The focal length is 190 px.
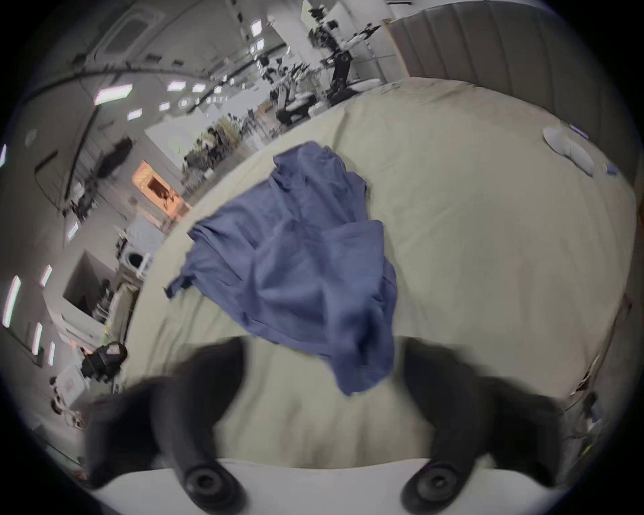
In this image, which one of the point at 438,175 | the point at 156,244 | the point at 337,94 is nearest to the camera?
the point at 438,175

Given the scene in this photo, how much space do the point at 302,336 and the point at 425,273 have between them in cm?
13.9

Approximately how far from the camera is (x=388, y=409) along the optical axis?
116 millimetres

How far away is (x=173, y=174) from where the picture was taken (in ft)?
16.679

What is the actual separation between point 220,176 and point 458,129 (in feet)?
17.557

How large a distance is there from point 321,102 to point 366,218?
3380 millimetres

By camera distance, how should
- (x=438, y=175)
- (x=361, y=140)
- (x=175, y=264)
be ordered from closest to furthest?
(x=438, y=175) < (x=361, y=140) < (x=175, y=264)

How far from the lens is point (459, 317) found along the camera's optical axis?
0.128 meters

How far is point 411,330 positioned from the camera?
14.4 cm

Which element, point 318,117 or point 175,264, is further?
point 318,117

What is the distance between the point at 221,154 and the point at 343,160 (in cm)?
704.1

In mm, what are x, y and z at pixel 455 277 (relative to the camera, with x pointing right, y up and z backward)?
(122, -17, -146)

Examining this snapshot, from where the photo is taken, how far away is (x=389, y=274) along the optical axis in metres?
0.179

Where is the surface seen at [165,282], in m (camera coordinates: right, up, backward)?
(-0.648, -0.102, -0.613)

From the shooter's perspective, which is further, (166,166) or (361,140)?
(166,166)

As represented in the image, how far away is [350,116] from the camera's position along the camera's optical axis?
0.514 meters

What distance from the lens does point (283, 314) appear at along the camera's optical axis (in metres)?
0.206

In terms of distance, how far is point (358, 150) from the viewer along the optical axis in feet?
1.152

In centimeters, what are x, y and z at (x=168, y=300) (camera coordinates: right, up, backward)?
(-49.6, -13.7, -47.9)

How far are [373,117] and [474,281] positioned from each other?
508 millimetres

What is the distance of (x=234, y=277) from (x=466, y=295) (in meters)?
0.326

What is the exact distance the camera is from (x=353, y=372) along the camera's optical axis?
5.61 inches
